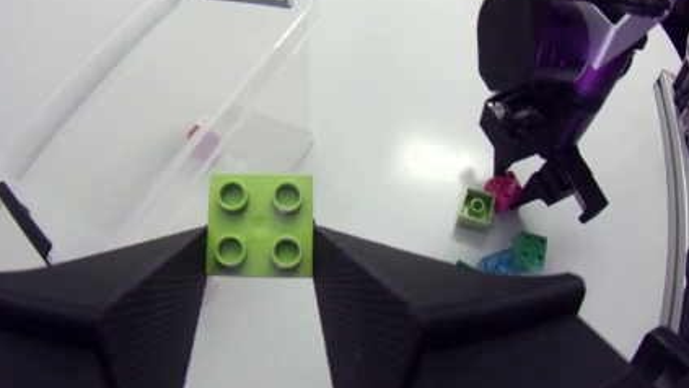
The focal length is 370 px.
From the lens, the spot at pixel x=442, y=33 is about 49 cm away.
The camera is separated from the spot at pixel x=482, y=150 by 39 cm.
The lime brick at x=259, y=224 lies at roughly 10 cm from the camera.
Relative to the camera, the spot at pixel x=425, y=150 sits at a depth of 40 cm.
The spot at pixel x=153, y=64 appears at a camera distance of 33 cm.
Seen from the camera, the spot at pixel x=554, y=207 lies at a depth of 35 cm.
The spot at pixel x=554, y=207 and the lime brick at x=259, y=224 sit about 35 cm from each other.
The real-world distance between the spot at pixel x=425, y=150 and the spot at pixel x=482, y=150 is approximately 7 cm.
